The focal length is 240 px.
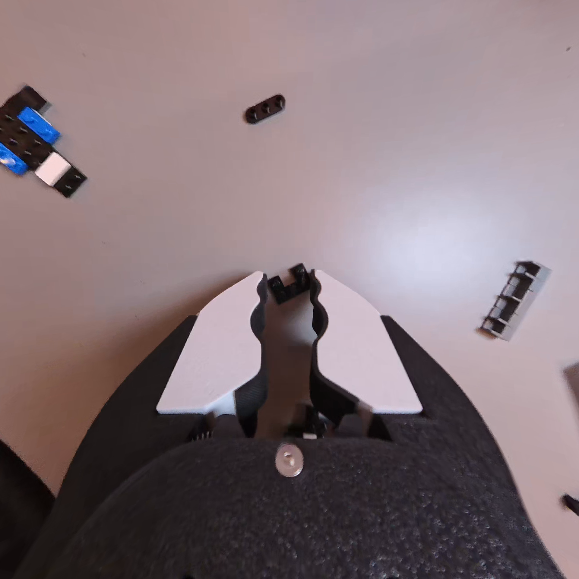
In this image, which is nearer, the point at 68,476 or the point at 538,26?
the point at 68,476

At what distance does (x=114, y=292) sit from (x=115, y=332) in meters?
0.024

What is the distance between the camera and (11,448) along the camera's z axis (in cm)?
15.3

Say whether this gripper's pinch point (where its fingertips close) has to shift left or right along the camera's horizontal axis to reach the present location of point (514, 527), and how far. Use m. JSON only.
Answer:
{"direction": "right", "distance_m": 0.041}

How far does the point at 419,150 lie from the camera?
0.143 m

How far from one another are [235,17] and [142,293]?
16.6 cm

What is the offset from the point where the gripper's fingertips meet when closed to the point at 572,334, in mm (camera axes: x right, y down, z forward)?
(179, 37, 9)

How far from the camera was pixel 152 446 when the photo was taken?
55mm

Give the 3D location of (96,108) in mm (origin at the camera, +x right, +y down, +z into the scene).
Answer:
(-110, -103, 138)

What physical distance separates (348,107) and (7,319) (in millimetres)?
239

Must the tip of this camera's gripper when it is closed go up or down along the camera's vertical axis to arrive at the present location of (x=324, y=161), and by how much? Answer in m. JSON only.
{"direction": "up", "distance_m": 0.067}

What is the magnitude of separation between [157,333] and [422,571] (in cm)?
15.2

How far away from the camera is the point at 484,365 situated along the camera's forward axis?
0.505 ft

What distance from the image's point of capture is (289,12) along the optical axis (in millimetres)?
136

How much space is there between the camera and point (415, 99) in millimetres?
140

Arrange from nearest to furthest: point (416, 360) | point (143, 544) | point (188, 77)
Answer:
1. point (143, 544)
2. point (416, 360)
3. point (188, 77)

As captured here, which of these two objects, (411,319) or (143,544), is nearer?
(143,544)

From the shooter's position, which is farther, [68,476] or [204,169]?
[204,169]

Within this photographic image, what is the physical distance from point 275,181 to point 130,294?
4.36 inches

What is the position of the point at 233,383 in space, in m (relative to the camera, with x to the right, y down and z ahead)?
(-0.016, 0.027, 0.069)

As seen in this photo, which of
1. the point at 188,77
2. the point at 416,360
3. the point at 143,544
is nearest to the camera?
the point at 143,544

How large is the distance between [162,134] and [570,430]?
314 mm

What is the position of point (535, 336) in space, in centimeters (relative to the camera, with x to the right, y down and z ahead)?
(15.5, 2.9, 15.3)

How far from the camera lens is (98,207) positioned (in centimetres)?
14.2

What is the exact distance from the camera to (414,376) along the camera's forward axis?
7.1 cm

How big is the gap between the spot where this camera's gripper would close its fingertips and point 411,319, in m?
0.081

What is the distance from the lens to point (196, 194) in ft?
0.469
